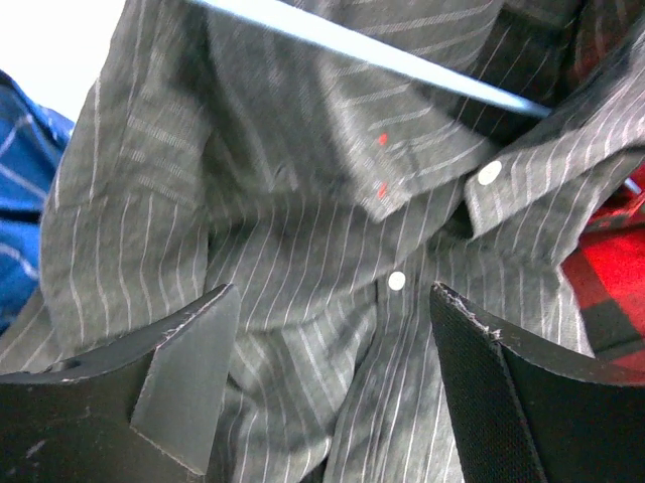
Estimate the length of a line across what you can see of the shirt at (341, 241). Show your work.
True size ~ 26.3 cm
Edge pixels: (41, 241), (575, 241)
Size in the image = 575 - 41 = 534 px
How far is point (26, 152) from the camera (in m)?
0.301
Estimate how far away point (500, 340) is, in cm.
8.9
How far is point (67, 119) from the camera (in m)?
0.368
